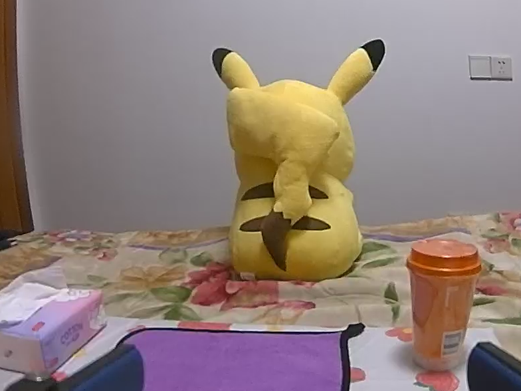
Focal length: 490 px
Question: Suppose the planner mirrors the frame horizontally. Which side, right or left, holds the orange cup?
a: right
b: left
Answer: b

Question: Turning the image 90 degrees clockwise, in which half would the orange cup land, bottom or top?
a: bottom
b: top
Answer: a

